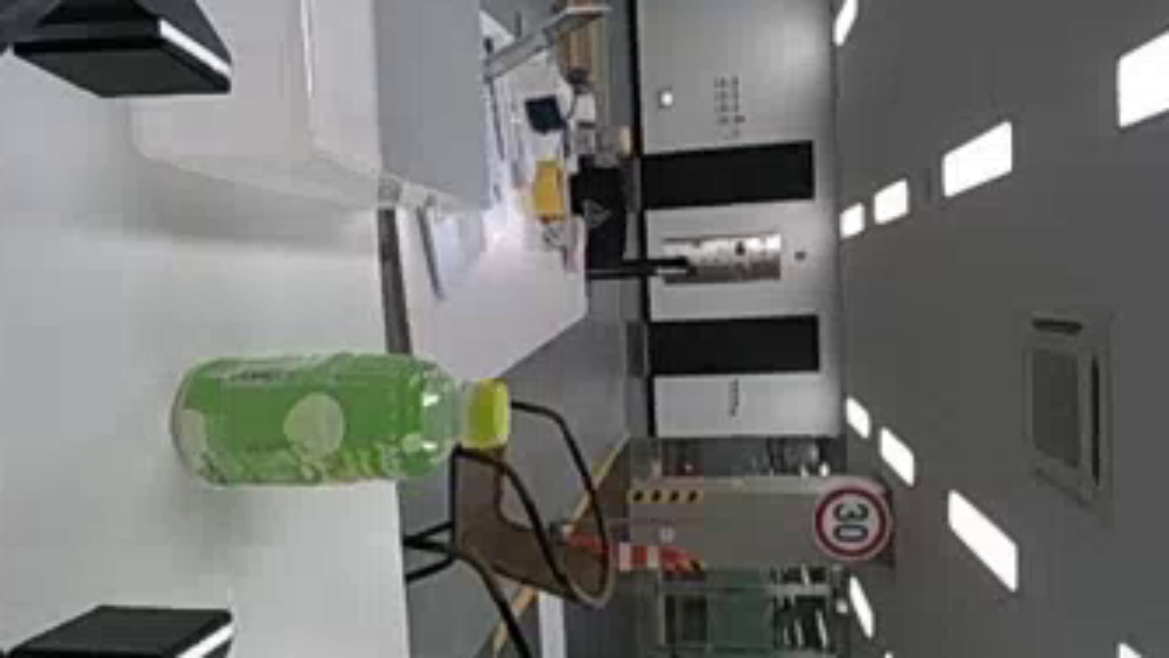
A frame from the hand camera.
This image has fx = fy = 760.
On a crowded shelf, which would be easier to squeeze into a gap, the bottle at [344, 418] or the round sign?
The bottle

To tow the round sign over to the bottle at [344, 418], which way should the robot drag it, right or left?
Left

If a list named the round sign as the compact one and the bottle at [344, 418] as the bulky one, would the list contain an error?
Yes

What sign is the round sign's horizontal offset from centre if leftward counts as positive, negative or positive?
Negative

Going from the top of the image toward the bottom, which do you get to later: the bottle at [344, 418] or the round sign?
The round sign

